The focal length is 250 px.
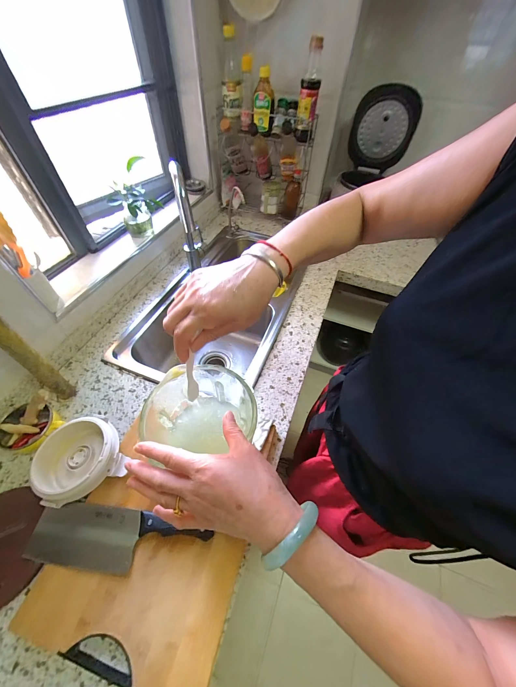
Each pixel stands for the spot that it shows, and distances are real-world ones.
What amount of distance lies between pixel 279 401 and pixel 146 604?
401 millimetres

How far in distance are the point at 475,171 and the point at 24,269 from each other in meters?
0.766

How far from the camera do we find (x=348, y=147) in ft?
3.705

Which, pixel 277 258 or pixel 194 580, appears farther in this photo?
pixel 194 580

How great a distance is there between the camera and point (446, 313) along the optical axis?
22.0cm

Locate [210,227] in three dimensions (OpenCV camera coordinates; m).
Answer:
(-0.201, -0.498, 1.066)

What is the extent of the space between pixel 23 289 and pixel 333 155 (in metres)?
1.203

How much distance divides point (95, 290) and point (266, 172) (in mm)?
790

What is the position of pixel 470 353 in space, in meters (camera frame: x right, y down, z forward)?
(0.170, 0.008, 0.200)

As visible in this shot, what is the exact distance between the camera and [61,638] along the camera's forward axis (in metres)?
0.349

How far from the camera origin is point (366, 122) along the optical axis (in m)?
0.961

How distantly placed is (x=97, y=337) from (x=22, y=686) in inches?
24.10

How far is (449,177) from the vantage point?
253 mm

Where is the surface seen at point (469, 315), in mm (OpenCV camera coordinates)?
(171, -23, 201)

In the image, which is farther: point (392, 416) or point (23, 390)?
point (23, 390)

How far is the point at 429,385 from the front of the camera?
8.88 inches

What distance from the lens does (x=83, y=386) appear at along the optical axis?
0.602 meters

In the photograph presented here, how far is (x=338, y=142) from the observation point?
1.050 meters

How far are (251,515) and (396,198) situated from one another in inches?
14.74

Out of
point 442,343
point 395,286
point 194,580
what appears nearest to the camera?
point 442,343

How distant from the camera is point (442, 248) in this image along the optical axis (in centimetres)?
25.1

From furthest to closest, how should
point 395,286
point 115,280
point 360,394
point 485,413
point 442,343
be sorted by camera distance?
point 395,286 → point 115,280 → point 360,394 → point 442,343 → point 485,413

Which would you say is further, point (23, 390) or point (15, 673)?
point (23, 390)
